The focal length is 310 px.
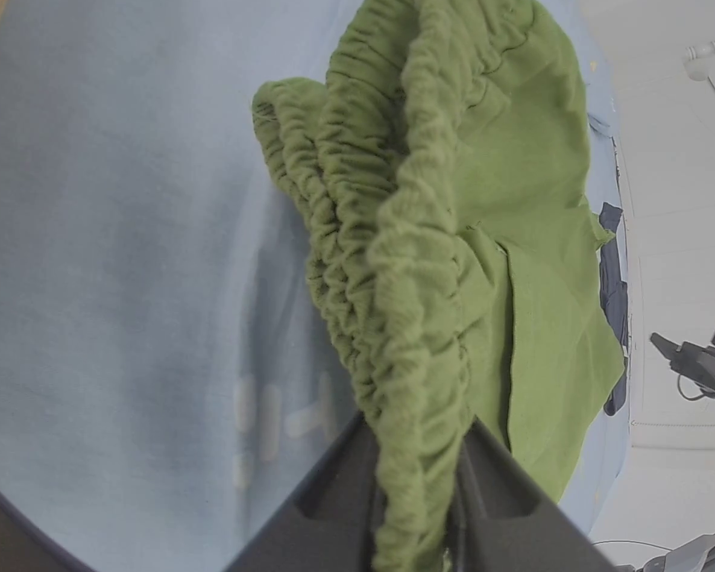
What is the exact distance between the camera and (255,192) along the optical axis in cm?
9.8

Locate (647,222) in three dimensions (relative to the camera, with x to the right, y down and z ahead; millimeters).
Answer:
(924, -179, 725)

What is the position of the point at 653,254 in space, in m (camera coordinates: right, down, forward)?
(0.917, -0.069, 0.705)

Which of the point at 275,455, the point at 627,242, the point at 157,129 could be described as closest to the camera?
the point at 157,129

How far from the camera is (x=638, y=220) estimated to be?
74.7cm

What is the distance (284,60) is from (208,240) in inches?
2.97

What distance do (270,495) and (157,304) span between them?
72 mm

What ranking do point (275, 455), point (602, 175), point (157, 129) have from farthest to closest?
point (602, 175) → point (275, 455) → point (157, 129)

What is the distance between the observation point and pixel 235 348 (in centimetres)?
9.4

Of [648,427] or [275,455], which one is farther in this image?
[648,427]

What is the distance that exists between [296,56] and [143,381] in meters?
0.124

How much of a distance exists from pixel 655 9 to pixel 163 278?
5.919ft

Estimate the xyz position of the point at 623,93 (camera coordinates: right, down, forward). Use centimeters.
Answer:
(99.4, -71.6, 77.3)

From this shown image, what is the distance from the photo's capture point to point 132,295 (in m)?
0.077

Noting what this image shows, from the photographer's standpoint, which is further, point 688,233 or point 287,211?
point 688,233

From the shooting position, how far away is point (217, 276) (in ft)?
0.299

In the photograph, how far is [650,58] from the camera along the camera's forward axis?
0.666m

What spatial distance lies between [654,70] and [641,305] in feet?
3.001

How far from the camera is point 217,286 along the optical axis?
3.59 inches

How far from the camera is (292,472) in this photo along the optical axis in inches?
4.08

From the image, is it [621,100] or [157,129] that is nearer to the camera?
[157,129]

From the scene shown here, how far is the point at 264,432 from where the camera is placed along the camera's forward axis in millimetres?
98
